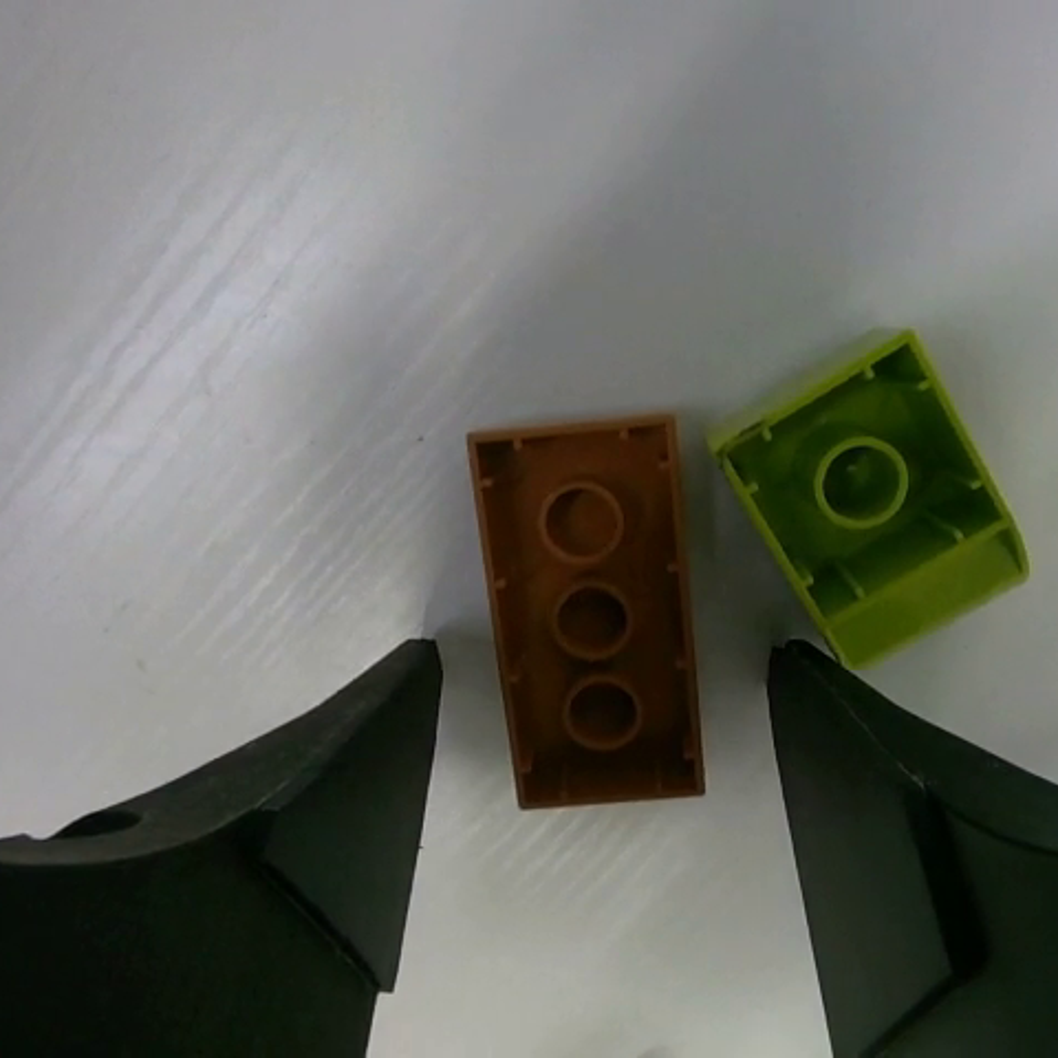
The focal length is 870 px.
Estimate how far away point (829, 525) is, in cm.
12.8
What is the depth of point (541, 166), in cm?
13.1
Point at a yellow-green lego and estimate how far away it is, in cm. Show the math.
Pixel: (858, 474)
Endpoints: (774, 551), (971, 443)
Size in pixels = √((971 − 774)² + (551 − 443)²) = 225 px
True size ≈ 3.1 cm
Distance = focal length × true size / size in pixels = 870 × 3.1 / 225 = 12.0 cm
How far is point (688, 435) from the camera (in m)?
0.140
